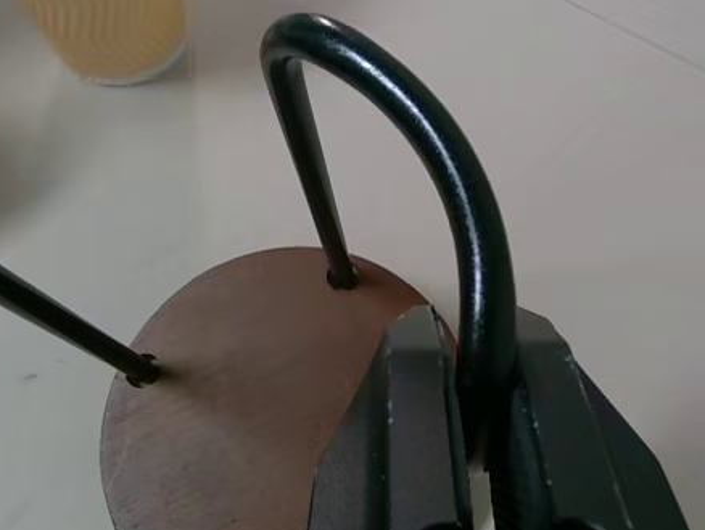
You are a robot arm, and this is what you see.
Estimate the camera's range to the spot at (544, 353).
[A] 7.5 centimeters
[B] 12.6 centimeters
Answer: A
Estimate the camera's range to the spot at (52, 195).
[A] 23.3 centimeters
[B] 47.8 centimeters
Answer: A
Estimate the camera's range to the spot at (435, 450).
[A] 1.9 centimeters
[B] 6.3 centimeters
[C] 1.1 centimeters
[D] 3.5 centimeters
Answer: B
Estimate the camera's range to the spot at (103, 163).
[A] 24.0 centimeters
[B] 13.3 centimeters
Answer: A
Estimate the camera's range to the spot at (702, 79).
[A] 105.0 centimeters
[B] 25.0 centimeters
[C] 214.9 centimeters
[D] 51.3 centimeters
Answer: B
Estimate the camera's range to the spot at (559, 453).
[A] 3.3 centimeters
[B] 6.4 centimeters
[C] 1.7 centimeters
Answer: B
